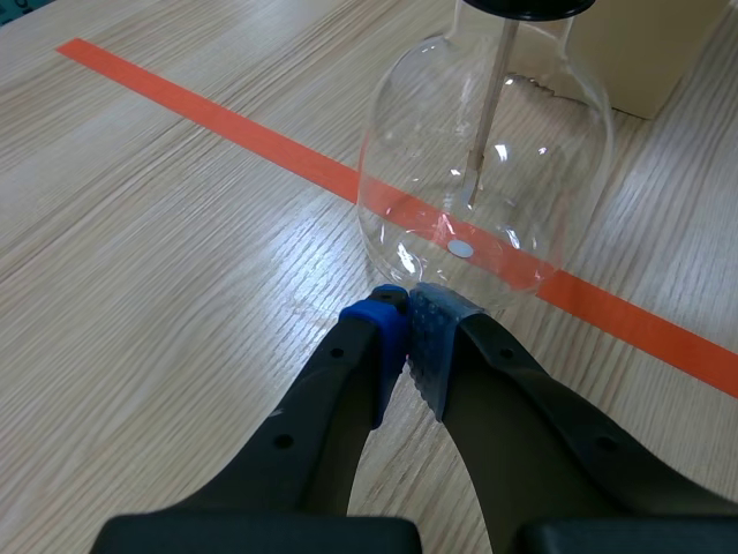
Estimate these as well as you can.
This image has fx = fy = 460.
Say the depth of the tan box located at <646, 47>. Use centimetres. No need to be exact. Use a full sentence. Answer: In camera coordinates, the tan box located at <646, 47> has a depth of 24 centimetres.
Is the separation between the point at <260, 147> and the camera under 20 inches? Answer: yes
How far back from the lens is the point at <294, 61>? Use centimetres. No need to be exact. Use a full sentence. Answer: The depth of the point at <294, 61> is 30 centimetres.
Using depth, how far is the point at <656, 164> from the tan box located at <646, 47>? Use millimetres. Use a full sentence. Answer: Between the point at <656, 164> and the tan box located at <646, 47>, the distance is 62 millimetres.
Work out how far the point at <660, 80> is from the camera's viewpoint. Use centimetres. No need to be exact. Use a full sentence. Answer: The estimated depth of the point at <660, 80> from the camera is 25 centimetres.
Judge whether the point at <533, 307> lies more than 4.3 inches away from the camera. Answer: yes
